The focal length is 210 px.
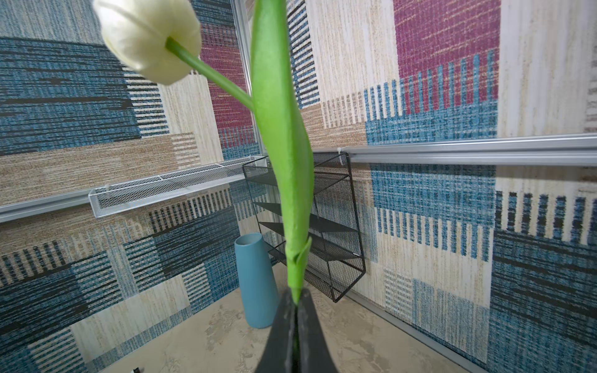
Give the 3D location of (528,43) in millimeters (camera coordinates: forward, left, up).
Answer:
(259, -287, 163)

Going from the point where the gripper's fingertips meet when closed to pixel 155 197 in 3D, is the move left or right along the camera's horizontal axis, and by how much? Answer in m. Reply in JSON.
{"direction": "left", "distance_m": 0.370}

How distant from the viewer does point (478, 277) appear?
37.4cm

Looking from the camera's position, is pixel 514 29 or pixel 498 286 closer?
pixel 514 29

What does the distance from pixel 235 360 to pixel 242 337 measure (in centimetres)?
5.4

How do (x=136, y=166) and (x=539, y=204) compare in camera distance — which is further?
(x=136, y=166)

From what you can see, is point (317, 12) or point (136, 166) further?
point (136, 166)

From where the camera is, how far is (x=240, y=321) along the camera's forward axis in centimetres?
57.6

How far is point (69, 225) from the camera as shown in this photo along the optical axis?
1.665 feet

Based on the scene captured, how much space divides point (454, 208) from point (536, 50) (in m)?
0.23

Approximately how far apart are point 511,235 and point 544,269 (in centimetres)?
5.4

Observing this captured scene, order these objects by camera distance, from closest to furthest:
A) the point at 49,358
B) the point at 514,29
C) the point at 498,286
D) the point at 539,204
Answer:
1. the point at 514,29
2. the point at 539,204
3. the point at 498,286
4. the point at 49,358

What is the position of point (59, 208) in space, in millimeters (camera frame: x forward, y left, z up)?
(473, 531, -51)

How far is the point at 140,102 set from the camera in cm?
56.9

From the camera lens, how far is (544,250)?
0.30m

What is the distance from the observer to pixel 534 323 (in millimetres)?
330

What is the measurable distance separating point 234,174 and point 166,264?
32.8 centimetres

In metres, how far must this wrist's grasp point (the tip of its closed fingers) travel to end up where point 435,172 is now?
0.40

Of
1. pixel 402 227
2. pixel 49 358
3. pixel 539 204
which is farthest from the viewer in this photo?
pixel 49 358

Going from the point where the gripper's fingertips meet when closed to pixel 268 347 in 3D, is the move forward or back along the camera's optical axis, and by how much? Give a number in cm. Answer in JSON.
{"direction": "back", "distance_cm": 3.1}

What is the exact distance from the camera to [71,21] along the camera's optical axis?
479mm

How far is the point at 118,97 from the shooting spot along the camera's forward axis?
541 millimetres

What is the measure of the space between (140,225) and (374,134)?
0.66 meters

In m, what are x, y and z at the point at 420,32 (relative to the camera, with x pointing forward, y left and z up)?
(0.337, -0.201, 0.228)

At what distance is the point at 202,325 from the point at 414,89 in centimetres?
73.3

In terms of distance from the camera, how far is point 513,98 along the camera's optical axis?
282 mm

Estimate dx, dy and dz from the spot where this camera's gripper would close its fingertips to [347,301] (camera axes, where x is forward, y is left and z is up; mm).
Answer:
(483, -144, -250)
